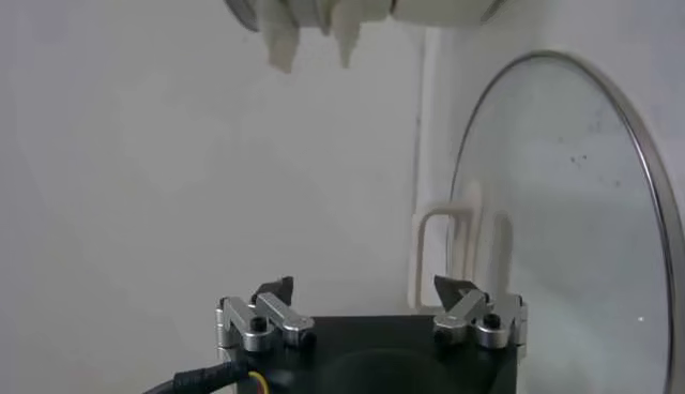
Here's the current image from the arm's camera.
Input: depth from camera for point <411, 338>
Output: 15.5 centimetres.
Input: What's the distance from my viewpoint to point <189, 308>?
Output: 71.2 centimetres.
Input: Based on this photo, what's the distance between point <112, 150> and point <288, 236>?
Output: 36.9 centimetres.
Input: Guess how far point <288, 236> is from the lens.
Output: 67.6 centimetres.
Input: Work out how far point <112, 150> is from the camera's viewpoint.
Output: 66.0 centimetres.
